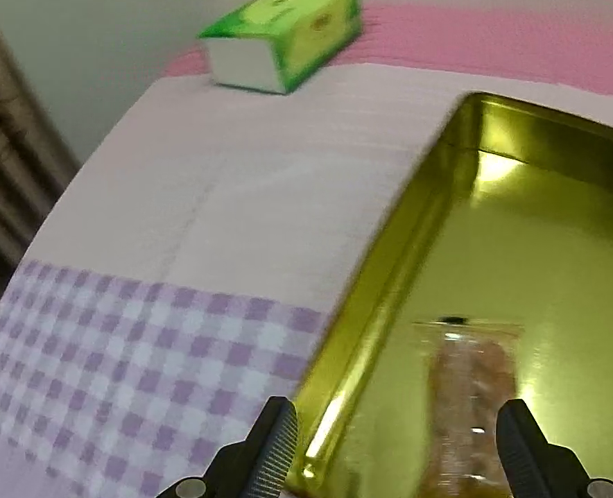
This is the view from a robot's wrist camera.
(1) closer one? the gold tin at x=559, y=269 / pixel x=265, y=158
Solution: gold tin at x=559, y=269
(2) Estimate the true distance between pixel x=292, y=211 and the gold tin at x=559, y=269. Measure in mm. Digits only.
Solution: 162
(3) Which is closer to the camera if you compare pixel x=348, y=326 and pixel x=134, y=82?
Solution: pixel x=348, y=326
